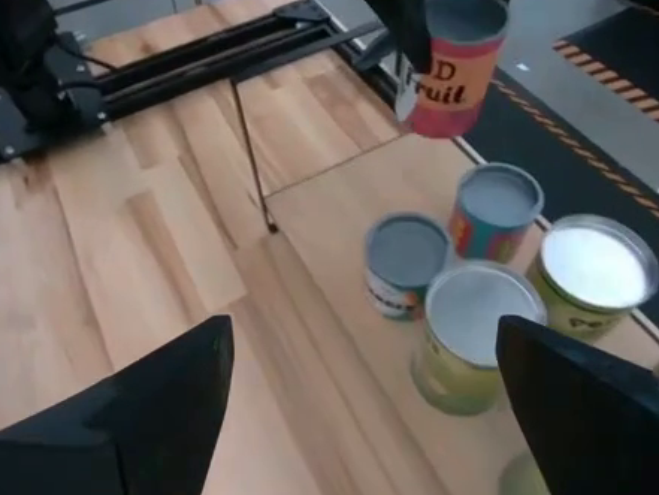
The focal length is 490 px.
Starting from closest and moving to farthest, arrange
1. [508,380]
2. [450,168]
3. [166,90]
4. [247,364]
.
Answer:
1. [508,380]
2. [247,364]
3. [450,168]
4. [166,90]

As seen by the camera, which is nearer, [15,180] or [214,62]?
[15,180]

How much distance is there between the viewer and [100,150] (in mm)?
577

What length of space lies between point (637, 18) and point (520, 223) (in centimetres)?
232.5

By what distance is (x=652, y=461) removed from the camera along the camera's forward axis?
2.52 inches

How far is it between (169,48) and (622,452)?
73.0 cm

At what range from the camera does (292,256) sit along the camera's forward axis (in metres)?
0.481

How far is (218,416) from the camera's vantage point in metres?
0.096

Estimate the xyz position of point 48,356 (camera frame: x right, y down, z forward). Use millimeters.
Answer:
(-251, 97, 432)

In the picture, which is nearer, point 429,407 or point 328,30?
point 429,407

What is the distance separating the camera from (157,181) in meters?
0.545

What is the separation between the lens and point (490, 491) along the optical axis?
31.8 centimetres

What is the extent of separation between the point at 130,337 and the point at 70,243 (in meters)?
0.138

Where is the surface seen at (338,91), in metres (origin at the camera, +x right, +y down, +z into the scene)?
(0.011, -0.195, 0.614)

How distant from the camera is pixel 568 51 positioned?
2.013m

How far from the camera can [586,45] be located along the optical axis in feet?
6.665

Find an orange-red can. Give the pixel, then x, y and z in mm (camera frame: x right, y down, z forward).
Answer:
(452, 77), at (79, -110, 316)

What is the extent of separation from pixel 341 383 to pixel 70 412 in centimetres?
35.8
